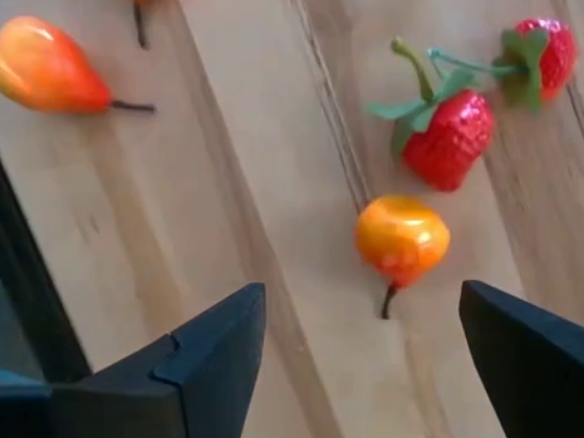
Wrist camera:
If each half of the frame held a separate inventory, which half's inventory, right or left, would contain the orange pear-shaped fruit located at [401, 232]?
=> right
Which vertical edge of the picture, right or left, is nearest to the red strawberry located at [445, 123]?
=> right
